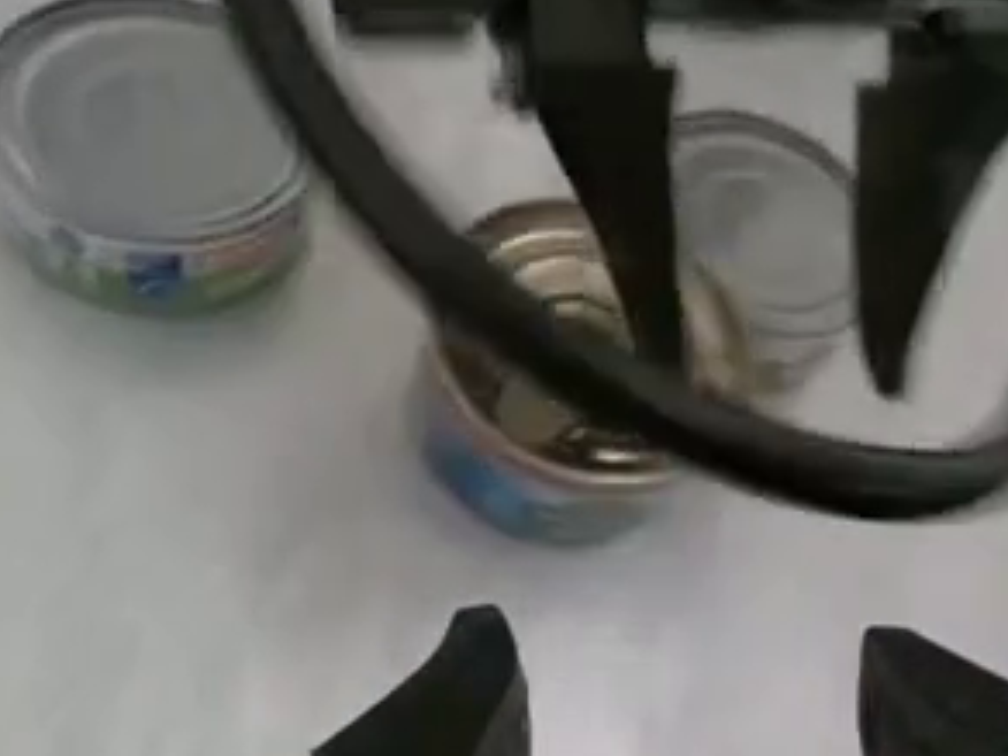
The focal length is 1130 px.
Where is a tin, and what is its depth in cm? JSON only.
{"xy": [150, 174], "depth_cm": 27.8}
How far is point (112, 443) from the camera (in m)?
0.28
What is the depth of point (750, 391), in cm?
34.1
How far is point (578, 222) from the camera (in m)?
0.30
